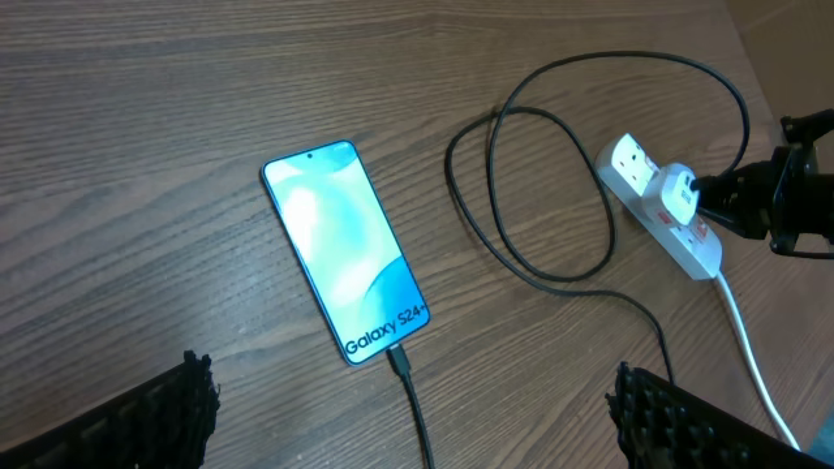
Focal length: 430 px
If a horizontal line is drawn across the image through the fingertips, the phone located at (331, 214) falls above it.
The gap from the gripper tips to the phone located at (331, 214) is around 23.0 centimeters.
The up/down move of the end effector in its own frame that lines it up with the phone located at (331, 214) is 5.1 centimeters down.
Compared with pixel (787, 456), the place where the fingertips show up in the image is higher.
